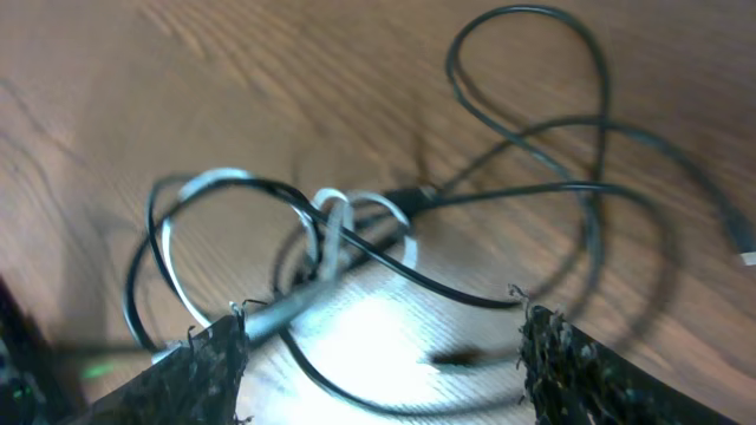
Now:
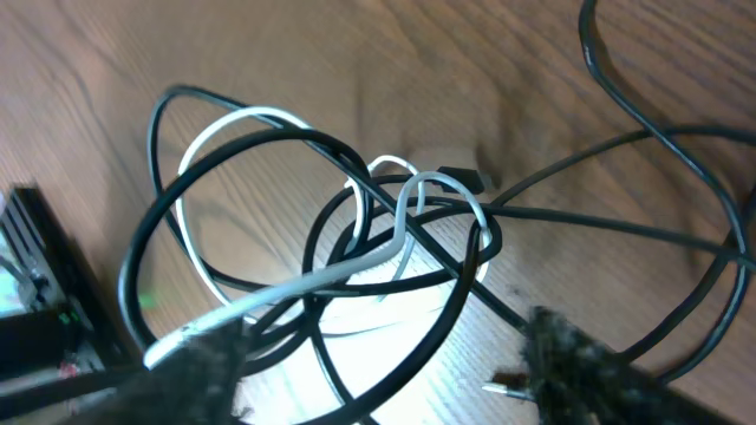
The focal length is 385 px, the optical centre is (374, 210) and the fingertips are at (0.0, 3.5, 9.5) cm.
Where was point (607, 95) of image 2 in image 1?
[476, 118]
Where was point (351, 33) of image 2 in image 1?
[263, 115]
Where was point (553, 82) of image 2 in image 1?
[436, 118]
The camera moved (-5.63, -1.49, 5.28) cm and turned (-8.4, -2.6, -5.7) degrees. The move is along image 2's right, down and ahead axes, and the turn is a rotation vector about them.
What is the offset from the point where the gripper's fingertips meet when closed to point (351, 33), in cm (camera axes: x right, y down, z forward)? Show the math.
Match in image 1: (263, 115)
Lens distortion: small
Corrected for the turn = (263, 115) rotated by (8.4, 2.6, 5.7) degrees = (290, 44)
Disparity in x = 290 − 351 = -61 px
Pixels from centre = 290 − 374 = -84 px
Depth = (focal length × move right − pixels from centre × move ahead) / disparity = (385 × (-5.63) − (-84) × 5.28) / (-61) = (-2167.55 − (-443.52)) / (-61) = -1724.03 / (-61) = 28.3 cm
Right of the camera = (x − centre x) × depth / focal length = (351 − 374) × 28.3 / 385 = -1.7 cm
Down from the camera = (y − centre y) × depth / focal length = (33 − 210) × 28.3 / 385 = -13.0 cm
From the fingertips = (right, down, depth) − fingertips = (-1.7, -13.0, 28.3) − (0.0, 3.5, 9.5) = (-1.7, -16.5, 18.8) cm
Between the fingers? no
